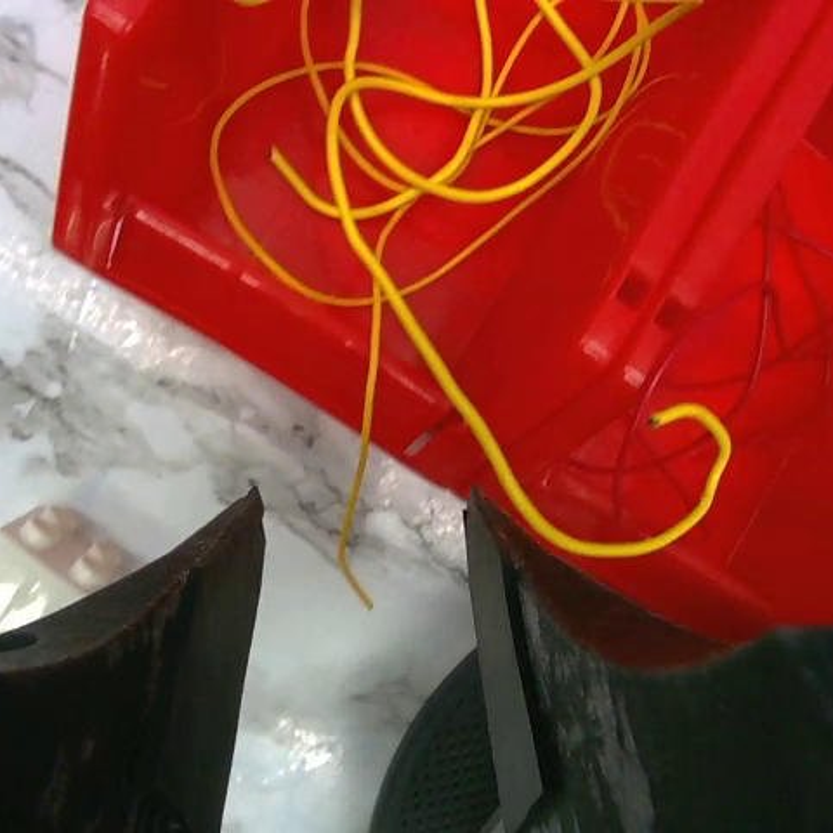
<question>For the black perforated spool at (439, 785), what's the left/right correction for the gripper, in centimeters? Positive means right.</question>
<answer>+2.1</answer>
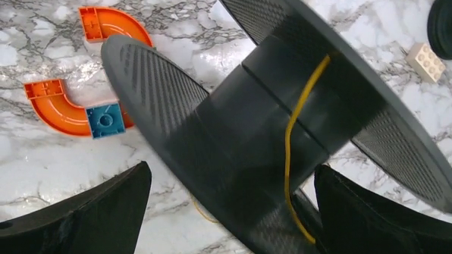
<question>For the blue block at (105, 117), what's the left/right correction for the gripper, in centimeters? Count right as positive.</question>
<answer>-13.4</answer>
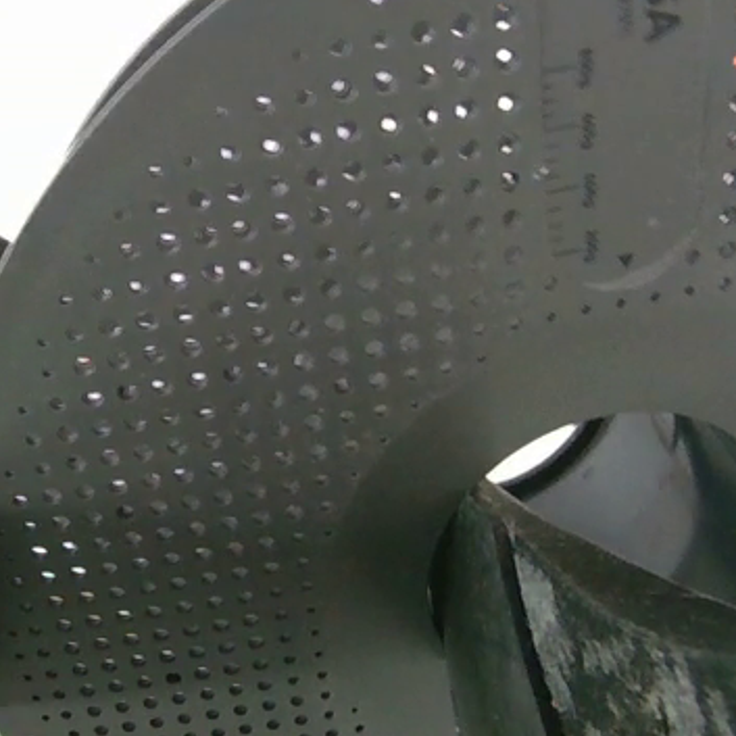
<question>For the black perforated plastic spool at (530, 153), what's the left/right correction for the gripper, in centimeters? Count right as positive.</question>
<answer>+3.9</answer>
